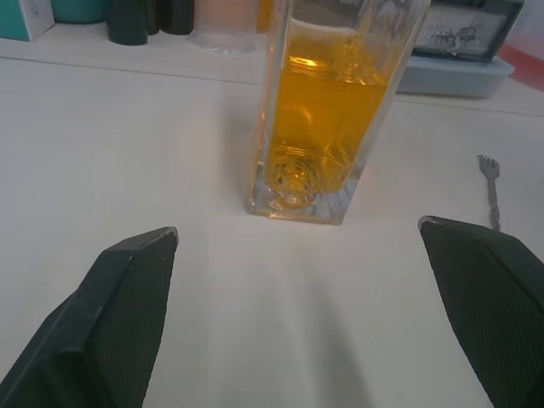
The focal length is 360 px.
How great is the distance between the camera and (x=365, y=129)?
16.7 cm

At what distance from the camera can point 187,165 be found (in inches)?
8.40

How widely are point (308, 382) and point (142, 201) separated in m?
0.12

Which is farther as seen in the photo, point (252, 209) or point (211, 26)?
point (211, 26)

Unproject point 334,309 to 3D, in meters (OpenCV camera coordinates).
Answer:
(0.027, 0.045, 0.154)

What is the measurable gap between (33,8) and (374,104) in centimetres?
31.9

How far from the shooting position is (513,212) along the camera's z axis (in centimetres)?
23.3

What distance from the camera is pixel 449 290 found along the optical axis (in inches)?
3.35

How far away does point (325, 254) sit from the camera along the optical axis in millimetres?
179

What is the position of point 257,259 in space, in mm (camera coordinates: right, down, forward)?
(-7, 26, 169)

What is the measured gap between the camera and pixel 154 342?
0.257 feet

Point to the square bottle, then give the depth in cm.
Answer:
(330,101), 15.9 cm

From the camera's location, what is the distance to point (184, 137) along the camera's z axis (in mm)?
235

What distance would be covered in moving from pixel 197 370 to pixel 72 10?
0.37m

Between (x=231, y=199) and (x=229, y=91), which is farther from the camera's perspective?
(x=229, y=91)

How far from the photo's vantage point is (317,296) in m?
0.16

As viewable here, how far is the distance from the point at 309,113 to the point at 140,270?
0.367ft

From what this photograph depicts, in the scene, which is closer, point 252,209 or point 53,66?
point 252,209
